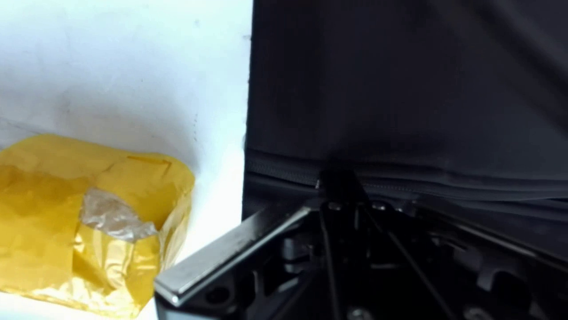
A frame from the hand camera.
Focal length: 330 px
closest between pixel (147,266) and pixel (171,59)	pixel (147,266)
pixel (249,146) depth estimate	18 centimetres
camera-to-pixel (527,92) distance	16 centimetres
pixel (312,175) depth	18 centimetres
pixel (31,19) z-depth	16 centimetres
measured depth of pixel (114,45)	16 centimetres
